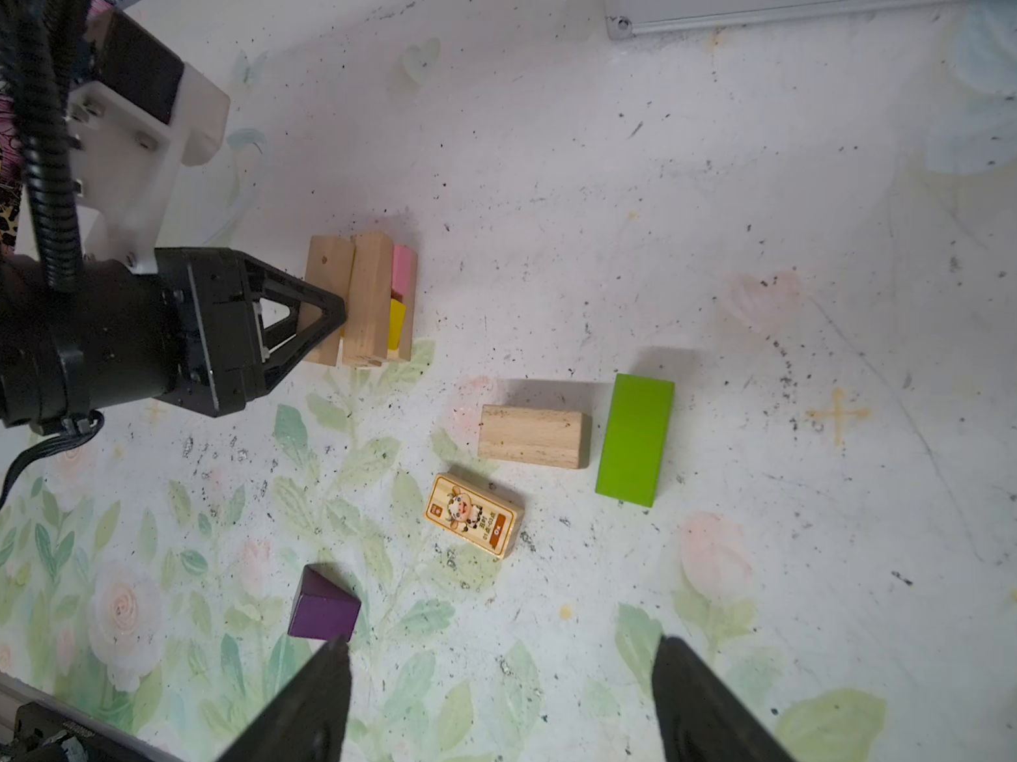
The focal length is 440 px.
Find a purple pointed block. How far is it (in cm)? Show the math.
Pixel: (323, 606)
Endpoints: (297, 597), (359, 612)
Size in the image = sqrt((359 - 297)**2 + (612 - 597)**2) = 64 px
Actual size ~ 4.3 cm
Depth = focal length * actual size / size in the image = 440 * 4.3 / 64 = 29.6 cm
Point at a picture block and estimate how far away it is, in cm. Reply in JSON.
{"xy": [473, 515], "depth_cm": 26.9}
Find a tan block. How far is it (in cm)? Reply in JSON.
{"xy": [532, 437], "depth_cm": 24.3}
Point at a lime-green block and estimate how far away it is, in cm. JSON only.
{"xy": [636, 440], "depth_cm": 22.3}
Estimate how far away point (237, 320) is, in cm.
19.2
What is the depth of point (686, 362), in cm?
24.4
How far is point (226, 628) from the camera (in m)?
0.36
